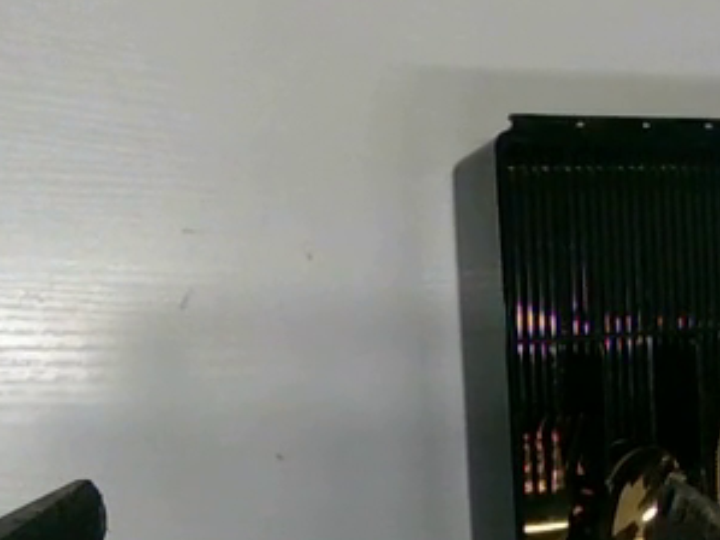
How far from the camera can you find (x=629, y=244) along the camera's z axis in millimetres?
397

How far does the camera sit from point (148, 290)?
1.178 ft

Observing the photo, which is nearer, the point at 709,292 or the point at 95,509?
the point at 95,509

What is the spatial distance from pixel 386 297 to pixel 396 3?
11.6 centimetres

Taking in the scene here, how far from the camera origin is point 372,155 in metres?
0.38

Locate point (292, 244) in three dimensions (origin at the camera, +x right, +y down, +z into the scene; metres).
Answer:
(-0.026, -0.009, 0.373)

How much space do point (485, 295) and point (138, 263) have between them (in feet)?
0.42

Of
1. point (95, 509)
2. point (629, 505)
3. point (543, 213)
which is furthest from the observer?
point (543, 213)

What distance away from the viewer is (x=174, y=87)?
368mm

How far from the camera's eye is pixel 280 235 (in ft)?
1.22

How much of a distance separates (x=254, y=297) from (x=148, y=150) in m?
0.07

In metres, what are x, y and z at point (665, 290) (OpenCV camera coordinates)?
(0.130, 0.009, 0.399)

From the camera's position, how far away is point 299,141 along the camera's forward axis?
1.236 feet

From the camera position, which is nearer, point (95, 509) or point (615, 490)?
point (95, 509)

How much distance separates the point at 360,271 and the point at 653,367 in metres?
0.13

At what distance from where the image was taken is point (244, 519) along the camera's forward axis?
0.36 metres

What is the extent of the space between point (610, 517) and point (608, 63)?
190mm

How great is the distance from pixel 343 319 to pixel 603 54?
159 mm

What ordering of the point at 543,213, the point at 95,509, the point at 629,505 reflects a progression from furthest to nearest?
the point at 543,213 → the point at 629,505 → the point at 95,509

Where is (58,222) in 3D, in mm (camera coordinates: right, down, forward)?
(-109, -16, 354)

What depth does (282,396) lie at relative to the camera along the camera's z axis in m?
0.37

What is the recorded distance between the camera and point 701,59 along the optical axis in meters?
0.42

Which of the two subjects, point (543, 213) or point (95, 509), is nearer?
point (95, 509)
